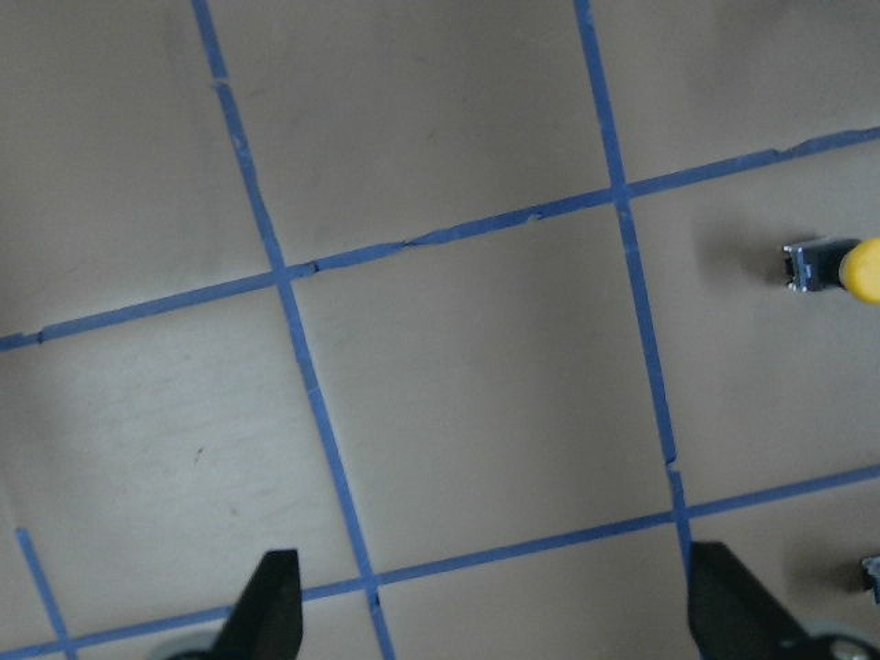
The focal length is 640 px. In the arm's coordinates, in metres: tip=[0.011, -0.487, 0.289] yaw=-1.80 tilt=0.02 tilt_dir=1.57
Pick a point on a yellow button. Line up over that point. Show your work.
Yellow button: pixel (860, 267)
Spot straight below the gripper: (468, 364)
Gap right in the image ≈ 0.220 m
Gap up in the image ≈ 0.065 m
Image right, in the arm's axes = (cos(yaw), sin(yaw)) = (cos(-1.80), sin(-1.80)) = (-0.227, -0.974)
Image up, in the arm's axes = (-sin(yaw), cos(yaw)) = (0.974, -0.227)
Move = gap right × image right + gap up × image up = 0.220 × (-0.227, -0.974) + 0.065 × (0.974, -0.227) = (0.013, -0.229) m
Goal = tip + move = (0.011, -0.487) + (0.013, -0.229) = (0.024, -0.716) m
Distance to move = √(0.013² + (-0.229)²) = 0.229 m
Lined up to begin with (within 0.02 m)? 0.229 ≥ 0.02, so no
